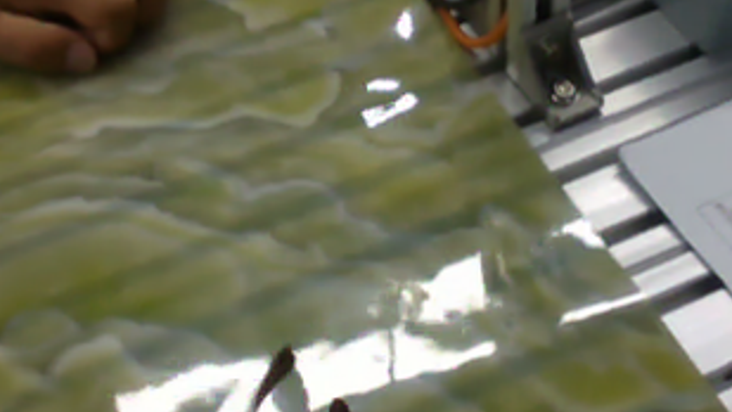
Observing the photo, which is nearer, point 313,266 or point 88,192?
point 313,266

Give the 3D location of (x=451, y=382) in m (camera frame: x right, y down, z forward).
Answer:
(0.035, 0.072, 0.436)

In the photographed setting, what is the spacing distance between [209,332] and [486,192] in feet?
0.466

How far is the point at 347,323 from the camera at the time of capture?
45.8 cm

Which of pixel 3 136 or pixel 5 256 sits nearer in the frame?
pixel 5 256

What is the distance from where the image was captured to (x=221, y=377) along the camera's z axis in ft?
1.464

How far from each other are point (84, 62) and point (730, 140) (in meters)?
0.326

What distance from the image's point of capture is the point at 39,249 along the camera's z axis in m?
0.496

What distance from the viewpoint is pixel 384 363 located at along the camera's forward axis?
44.4cm

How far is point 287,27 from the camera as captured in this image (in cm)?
57.7

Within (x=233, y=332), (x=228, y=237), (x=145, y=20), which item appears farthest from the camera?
(x=145, y=20)

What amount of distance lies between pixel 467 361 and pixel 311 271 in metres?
0.082

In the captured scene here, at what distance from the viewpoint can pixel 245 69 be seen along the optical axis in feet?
1.834

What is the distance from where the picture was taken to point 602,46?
0.552 m

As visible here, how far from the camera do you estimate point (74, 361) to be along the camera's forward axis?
17.99 inches

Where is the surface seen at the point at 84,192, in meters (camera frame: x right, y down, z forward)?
(-0.136, -0.006, 0.515)

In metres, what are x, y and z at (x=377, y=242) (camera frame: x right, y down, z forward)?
(0.005, 0.017, 0.483)

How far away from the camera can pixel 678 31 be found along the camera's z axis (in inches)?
21.75

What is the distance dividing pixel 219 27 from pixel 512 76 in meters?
0.163

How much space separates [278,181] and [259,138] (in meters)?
0.030

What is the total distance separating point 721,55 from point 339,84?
192 millimetres

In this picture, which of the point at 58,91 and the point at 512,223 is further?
the point at 58,91

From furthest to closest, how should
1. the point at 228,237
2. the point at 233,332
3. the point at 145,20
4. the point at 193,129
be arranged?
1. the point at 145,20
2. the point at 193,129
3. the point at 228,237
4. the point at 233,332
